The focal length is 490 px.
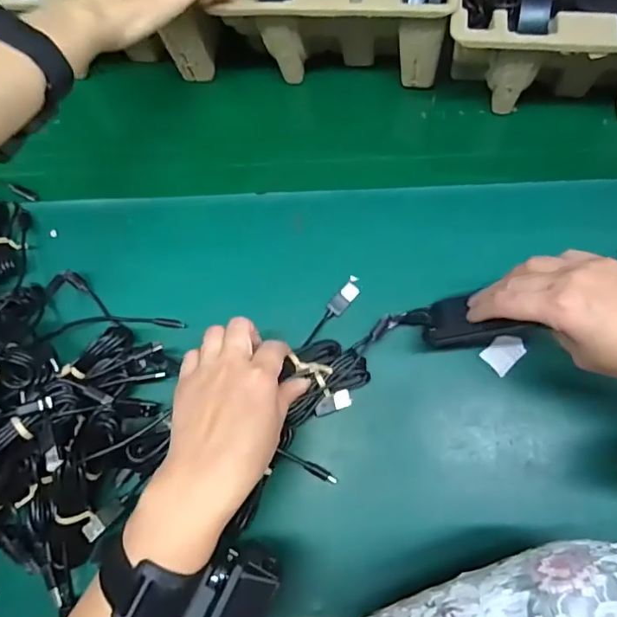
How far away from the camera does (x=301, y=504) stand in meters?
0.39

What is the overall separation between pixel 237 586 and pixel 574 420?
0.899 feet

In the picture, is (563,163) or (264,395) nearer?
(264,395)

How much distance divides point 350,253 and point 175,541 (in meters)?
0.30

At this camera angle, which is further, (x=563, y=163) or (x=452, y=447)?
(x=563, y=163)

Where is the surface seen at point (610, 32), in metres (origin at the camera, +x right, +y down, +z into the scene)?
(0.243, -0.222, 0.356)

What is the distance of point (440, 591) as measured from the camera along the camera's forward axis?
263mm

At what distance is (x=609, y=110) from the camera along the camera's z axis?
1.509 feet

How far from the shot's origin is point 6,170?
0.55 m

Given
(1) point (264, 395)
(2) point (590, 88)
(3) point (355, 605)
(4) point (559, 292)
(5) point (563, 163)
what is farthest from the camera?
(5) point (563, 163)

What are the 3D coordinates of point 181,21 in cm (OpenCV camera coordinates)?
(-11.7, -26.5, 43.8)

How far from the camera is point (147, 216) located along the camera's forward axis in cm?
48.0

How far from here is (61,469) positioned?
1.191 ft

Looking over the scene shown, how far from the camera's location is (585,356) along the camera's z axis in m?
0.29

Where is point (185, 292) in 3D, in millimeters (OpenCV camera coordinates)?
(-116, -17, 477)

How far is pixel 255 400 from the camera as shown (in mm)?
315

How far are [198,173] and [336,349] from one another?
0.35 meters

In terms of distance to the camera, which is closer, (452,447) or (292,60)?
(452,447)

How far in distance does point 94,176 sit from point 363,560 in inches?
20.08

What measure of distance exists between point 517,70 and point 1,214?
19.71 inches

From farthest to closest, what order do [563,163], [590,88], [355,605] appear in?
[563,163], [590,88], [355,605]

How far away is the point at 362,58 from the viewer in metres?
0.49

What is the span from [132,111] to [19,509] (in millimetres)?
420
